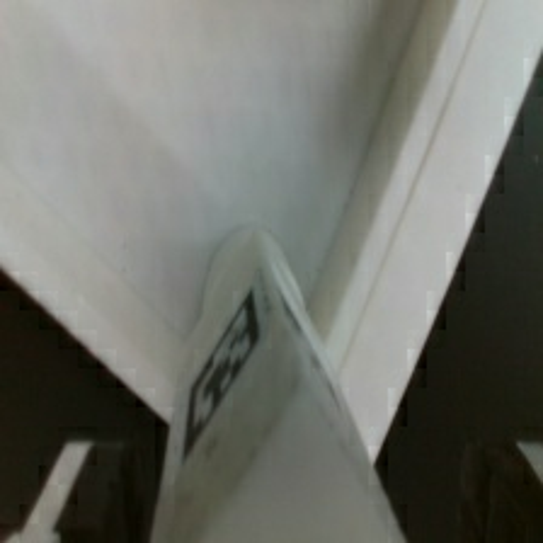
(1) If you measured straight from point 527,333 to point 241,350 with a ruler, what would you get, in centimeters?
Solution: About 14.4 cm.
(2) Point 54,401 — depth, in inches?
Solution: Around 5.4 in.
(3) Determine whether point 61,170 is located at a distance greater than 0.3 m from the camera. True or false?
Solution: false
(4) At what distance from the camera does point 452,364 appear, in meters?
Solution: Around 0.160 m.
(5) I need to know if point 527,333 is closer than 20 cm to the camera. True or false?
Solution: true
